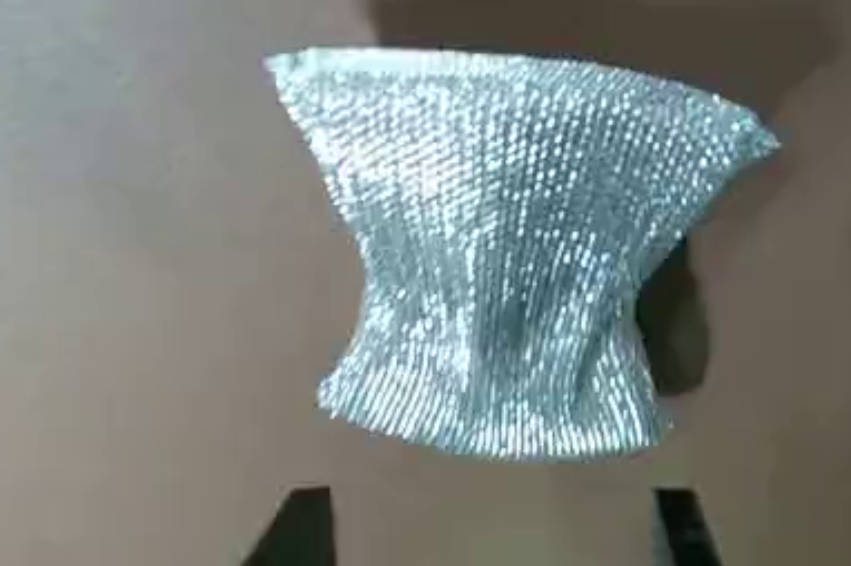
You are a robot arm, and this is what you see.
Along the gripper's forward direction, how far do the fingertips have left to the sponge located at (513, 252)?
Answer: 1.0cm.
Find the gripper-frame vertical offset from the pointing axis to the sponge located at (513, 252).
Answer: 4.7cm up.
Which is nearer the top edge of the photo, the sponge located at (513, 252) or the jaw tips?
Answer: The sponge located at (513, 252).
